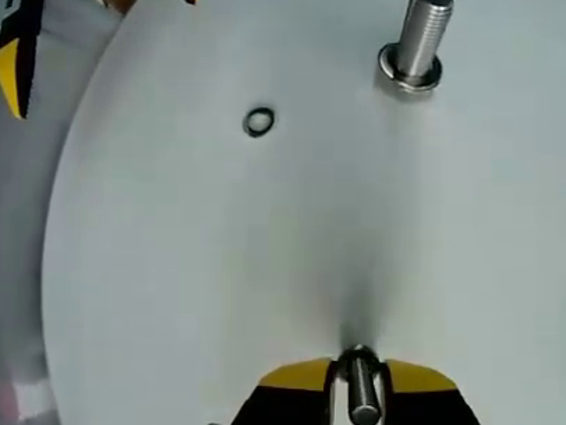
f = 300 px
Input: Which has the larger distance to the camera, the surface at (232, 34) or the surface at (562, 389)?
Output: Looks like the surface at (232, 34).
Input: Which has the larger distance to the camera, the surface at (174, 318) or the surface at (336, 417)?
Output: Looks like the surface at (174, 318).
Input: Distance between the surface at (174, 318) and the surface at (414, 254) please
Output: Straight line: 12.7 cm.
Input: Can you tell how far the surface at (181, 403) is from the camera?
Output: 13.3 cm, roughly.
Input: Estimate the camera's range to the surface at (414, 254).
Output: Close to 12.9 cm.
Input: What depth would a depth sensor at the camera report for the surface at (512, 107)?
Output: The surface at (512, 107) sits about 13.5 cm away.
